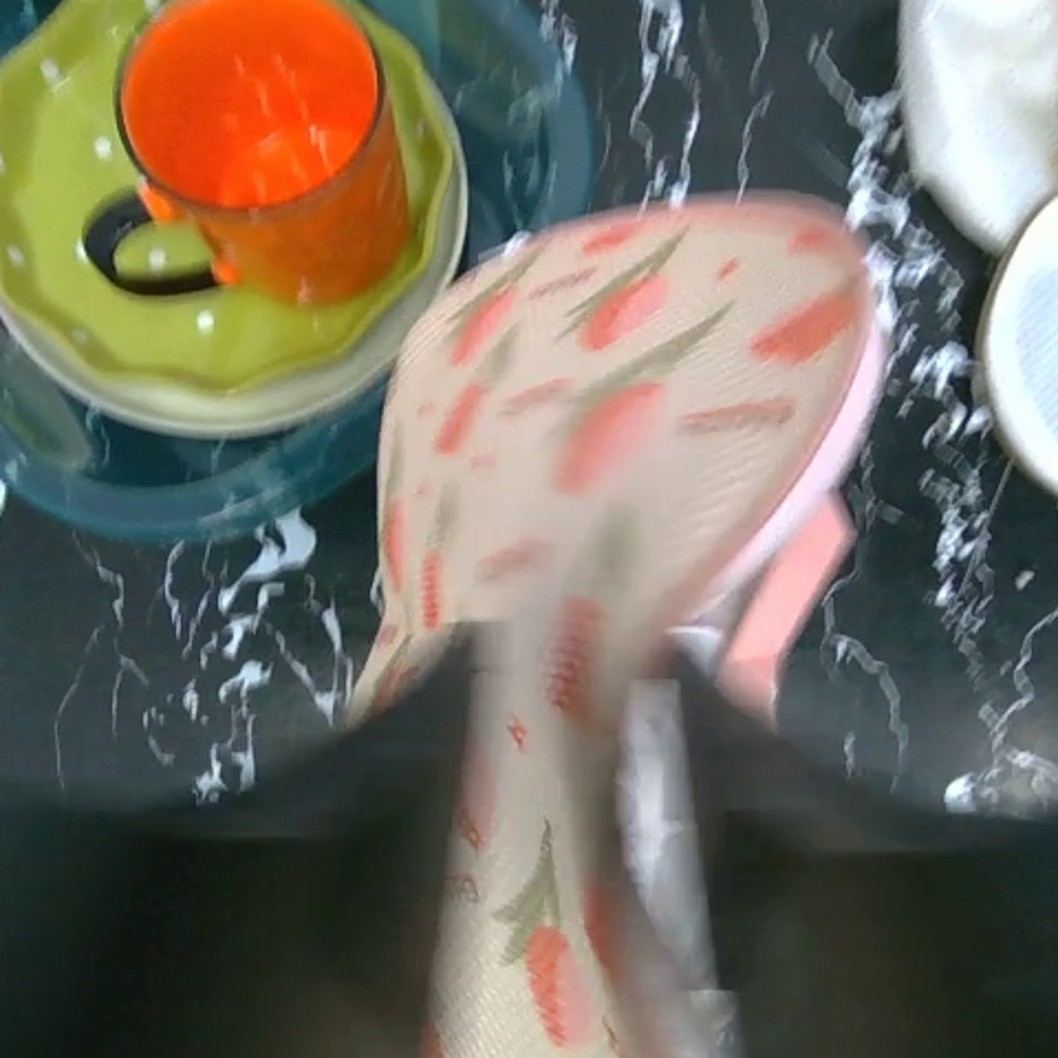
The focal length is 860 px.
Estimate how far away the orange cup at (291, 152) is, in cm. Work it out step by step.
True span ≈ 8.8 cm
Endpoints: (128, 152), (400, 152)
Apparent span = 400 − 128 = 272 px
Distance from the camera = focal length × true span / apparent span = 860 × 8.8 / 272 = 27.8 cm
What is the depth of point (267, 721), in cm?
35.8
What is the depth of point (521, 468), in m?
0.166
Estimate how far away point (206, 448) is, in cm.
36.4
